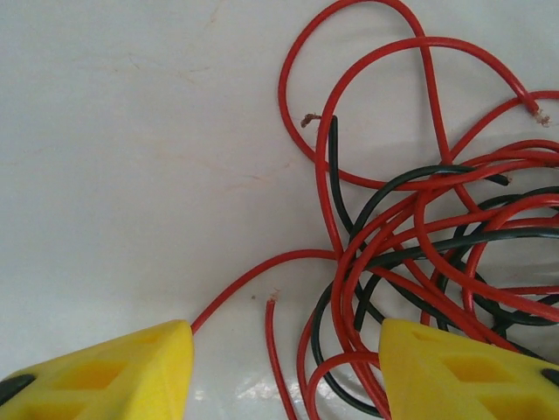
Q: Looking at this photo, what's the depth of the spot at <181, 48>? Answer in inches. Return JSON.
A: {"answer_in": 5.3}
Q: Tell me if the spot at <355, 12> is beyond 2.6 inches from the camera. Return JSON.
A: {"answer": true}
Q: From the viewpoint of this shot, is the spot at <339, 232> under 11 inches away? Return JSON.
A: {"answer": true}
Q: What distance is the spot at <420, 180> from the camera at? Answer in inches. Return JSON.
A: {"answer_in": 4.9}
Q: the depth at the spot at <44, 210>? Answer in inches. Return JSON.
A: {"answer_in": 5.4}
